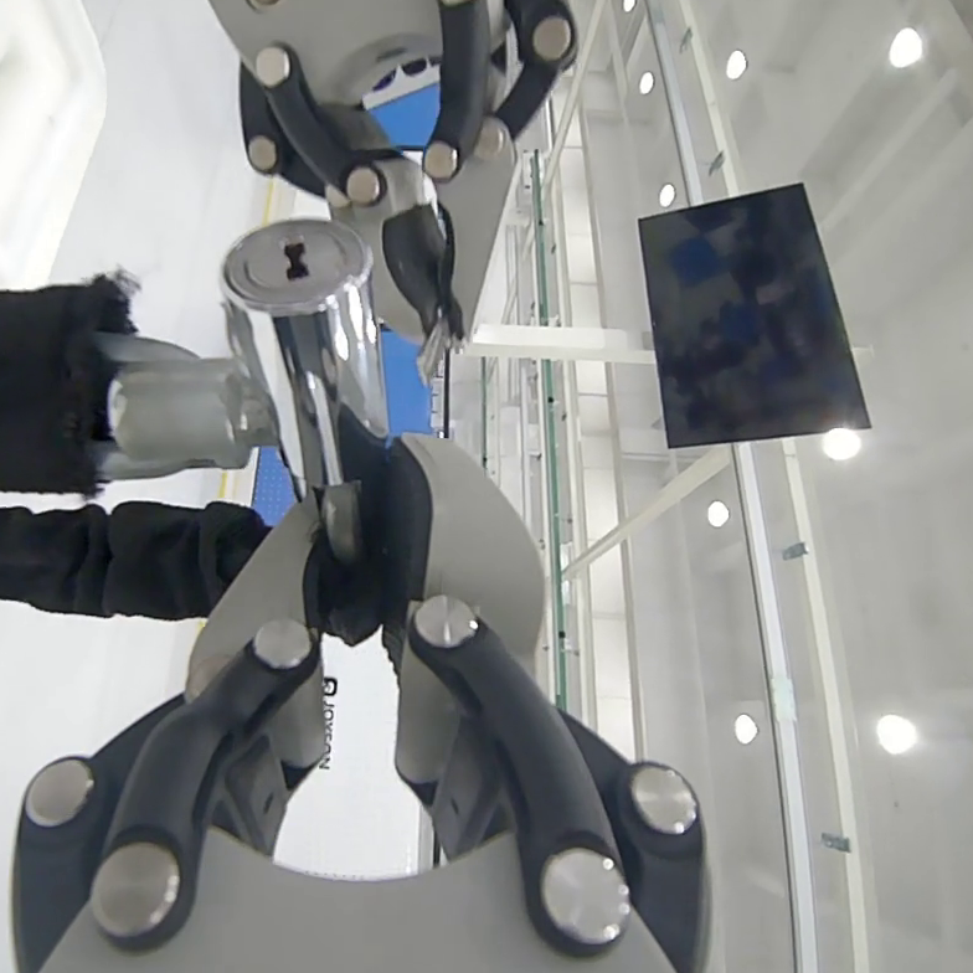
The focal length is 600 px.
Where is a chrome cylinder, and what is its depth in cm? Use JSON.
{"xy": [300, 318], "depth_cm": 7.8}
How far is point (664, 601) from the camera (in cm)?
439.7
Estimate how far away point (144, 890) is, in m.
0.056
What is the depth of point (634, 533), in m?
4.667
